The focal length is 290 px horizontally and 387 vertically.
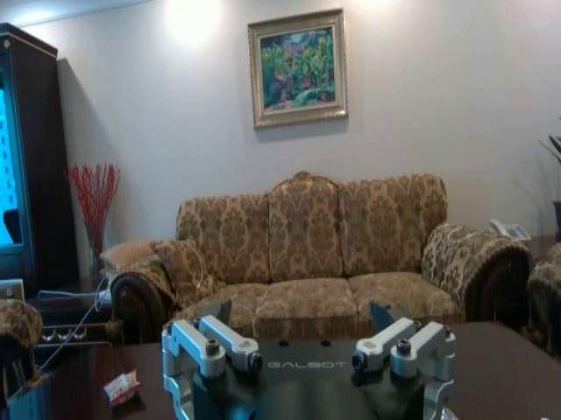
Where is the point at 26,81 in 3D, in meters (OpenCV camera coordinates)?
(-2.074, -0.819, 2.296)

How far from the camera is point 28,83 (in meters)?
2.303

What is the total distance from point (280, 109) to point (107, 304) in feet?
5.388

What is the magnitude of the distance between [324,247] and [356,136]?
2.486 ft

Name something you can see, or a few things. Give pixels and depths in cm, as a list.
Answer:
- framed painting (298, 66): 234.5 cm

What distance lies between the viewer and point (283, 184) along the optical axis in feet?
7.420

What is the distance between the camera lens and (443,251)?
1671 millimetres

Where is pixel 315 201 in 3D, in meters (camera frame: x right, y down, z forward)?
(0.239, -0.081, 2.128)

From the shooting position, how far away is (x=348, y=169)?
2337 millimetres

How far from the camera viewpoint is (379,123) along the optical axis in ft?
7.494

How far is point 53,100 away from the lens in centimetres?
251.0

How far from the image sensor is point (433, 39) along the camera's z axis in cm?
219.3

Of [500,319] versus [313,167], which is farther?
[313,167]

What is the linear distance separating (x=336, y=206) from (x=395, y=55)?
1039mm

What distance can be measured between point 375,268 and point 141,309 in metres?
1.492

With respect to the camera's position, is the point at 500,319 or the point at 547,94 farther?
the point at 547,94

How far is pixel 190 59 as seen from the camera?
8.082ft
